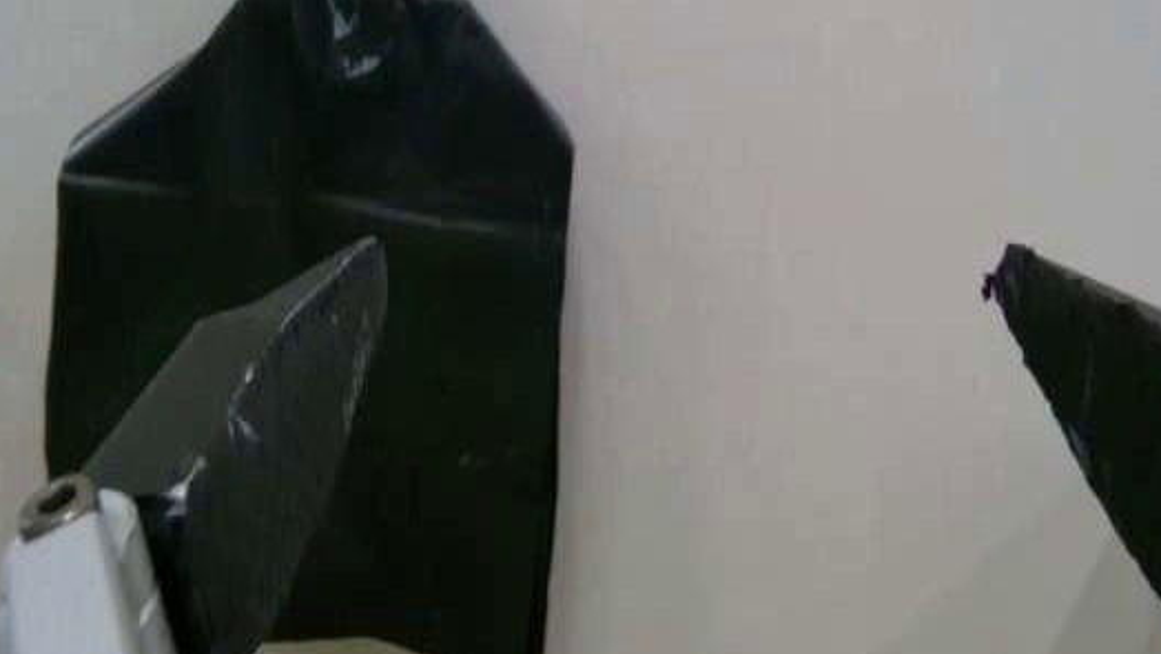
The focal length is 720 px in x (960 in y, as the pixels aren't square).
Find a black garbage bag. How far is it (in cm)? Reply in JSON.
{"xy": [348, 109], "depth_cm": 44.7}
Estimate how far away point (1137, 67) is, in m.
0.498
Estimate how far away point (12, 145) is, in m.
0.487
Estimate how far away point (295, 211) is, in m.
0.457
